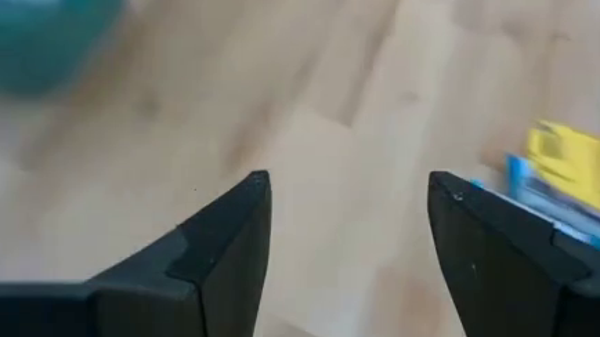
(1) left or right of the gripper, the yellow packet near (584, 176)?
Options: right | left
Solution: right
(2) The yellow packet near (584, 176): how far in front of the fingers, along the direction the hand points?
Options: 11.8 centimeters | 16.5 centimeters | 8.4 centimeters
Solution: 16.5 centimeters
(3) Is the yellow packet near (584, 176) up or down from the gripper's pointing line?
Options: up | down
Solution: down
